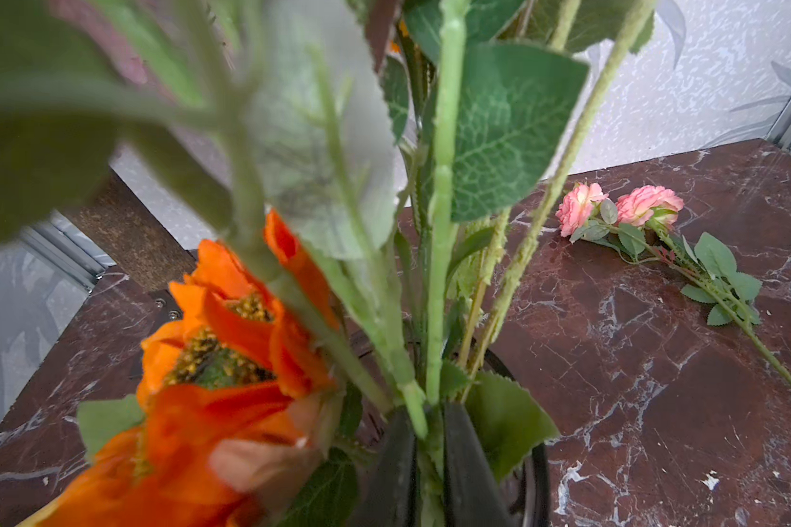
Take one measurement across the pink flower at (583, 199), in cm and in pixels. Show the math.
True span ≈ 6.6 cm
Opposite edges: (561, 224), (597, 184)
Apparent span = √((597 − 561)² + (224 − 184)²) = 54 px
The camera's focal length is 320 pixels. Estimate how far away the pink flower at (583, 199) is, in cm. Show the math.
Distance = focal length × true span / apparent span = 320 × 6.6 / 54 = 39.1 cm
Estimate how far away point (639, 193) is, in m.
0.402
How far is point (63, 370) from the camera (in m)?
0.395
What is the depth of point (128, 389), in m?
0.369
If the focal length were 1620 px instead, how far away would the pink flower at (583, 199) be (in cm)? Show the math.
Distance = focal length × true span / apparent span = 1620 × 6.6 / 54 = 198.0 cm
